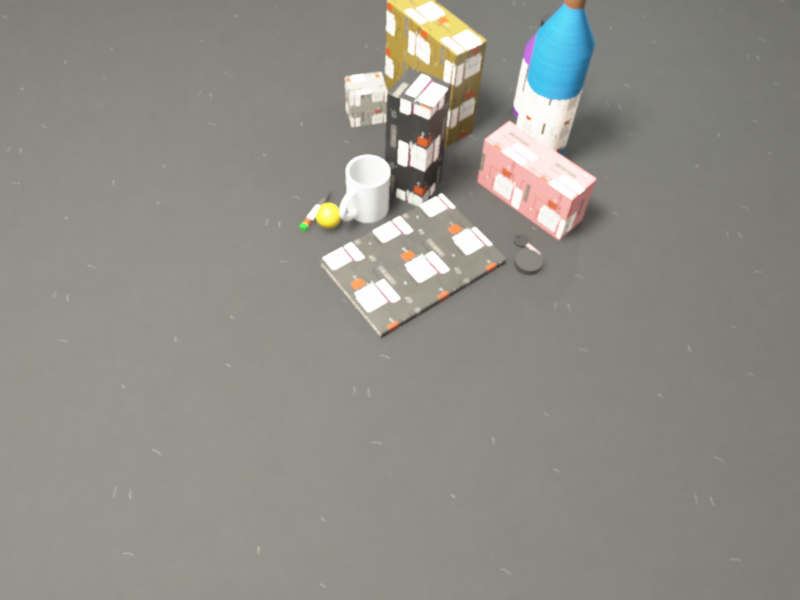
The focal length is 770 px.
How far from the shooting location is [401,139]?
3.818ft

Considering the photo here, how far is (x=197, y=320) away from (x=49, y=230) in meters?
0.300

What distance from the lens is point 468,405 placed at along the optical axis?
1063 millimetres

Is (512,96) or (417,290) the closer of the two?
(417,290)

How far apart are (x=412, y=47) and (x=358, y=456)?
0.670 m

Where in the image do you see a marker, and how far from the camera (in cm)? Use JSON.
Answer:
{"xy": [313, 213], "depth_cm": 123.3}

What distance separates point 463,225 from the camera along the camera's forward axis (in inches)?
48.33

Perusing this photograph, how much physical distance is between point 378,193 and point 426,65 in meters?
0.241

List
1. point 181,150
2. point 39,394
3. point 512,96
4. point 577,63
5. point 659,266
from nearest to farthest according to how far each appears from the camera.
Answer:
point 39,394
point 577,63
point 659,266
point 181,150
point 512,96

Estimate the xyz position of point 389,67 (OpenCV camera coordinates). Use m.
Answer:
(-0.018, -0.407, 1.352)

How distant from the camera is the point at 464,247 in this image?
1.203 metres

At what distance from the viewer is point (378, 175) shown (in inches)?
48.62

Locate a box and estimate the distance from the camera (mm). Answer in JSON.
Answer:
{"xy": [535, 180], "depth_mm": 1188}

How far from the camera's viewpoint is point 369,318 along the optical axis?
3.683ft

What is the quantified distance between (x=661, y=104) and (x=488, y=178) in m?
0.403

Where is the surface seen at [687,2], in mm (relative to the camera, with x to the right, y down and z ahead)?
(596, -617, 1604)

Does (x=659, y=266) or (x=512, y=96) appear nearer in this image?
(x=659, y=266)

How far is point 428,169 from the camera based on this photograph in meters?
1.204

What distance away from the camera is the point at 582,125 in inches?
54.53
